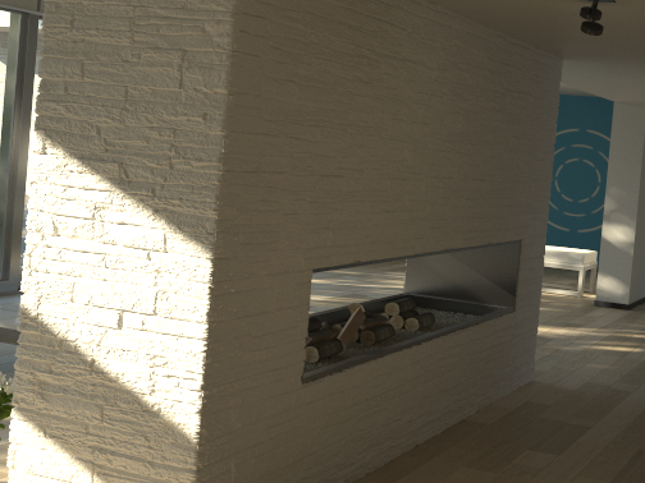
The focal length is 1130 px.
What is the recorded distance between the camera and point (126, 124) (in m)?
3.54

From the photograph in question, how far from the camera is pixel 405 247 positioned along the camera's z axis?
15.6 feet

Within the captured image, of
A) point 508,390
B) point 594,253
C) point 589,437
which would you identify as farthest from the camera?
point 594,253

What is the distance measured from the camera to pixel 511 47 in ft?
18.8

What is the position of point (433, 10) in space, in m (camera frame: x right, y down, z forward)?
(0.46, -0.97, 4.73)

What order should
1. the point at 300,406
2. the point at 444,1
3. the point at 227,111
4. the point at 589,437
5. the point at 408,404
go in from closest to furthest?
1. the point at 227,111
2. the point at 300,406
3. the point at 444,1
4. the point at 408,404
5. the point at 589,437

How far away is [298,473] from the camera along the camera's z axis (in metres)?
4.11

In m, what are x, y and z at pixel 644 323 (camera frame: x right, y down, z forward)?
(2.79, 0.72, 9.66)

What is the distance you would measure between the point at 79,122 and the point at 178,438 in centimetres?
102

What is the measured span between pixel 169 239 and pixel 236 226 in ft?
0.66

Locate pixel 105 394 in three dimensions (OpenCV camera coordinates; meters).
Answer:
(-0.66, 0.47, 3.61)

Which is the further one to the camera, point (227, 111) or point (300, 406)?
point (300, 406)

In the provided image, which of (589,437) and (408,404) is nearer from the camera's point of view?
(408,404)

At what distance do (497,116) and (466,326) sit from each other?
1066mm

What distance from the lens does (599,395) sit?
6.52 meters

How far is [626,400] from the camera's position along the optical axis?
6431 millimetres

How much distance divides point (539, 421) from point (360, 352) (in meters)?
1.29

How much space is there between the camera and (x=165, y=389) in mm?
3508

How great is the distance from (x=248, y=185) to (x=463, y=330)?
231cm

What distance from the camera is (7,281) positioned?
8.66 m

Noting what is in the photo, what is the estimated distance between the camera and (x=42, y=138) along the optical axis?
3.68 metres

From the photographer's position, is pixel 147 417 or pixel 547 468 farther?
pixel 547 468

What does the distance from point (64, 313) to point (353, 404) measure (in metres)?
1.28
